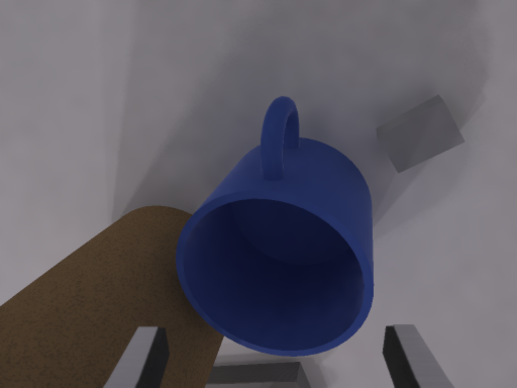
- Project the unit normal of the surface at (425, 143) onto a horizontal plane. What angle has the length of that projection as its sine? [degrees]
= 0
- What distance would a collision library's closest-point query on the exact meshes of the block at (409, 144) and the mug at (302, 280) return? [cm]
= 2.0
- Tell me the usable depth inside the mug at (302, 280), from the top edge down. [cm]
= 7.6
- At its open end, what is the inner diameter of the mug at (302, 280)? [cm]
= 8.8
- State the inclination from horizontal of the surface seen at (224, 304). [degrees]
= 90
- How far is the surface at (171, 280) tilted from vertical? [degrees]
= 3
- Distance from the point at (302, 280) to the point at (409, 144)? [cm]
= 10.9
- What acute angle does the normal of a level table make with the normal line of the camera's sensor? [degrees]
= 30
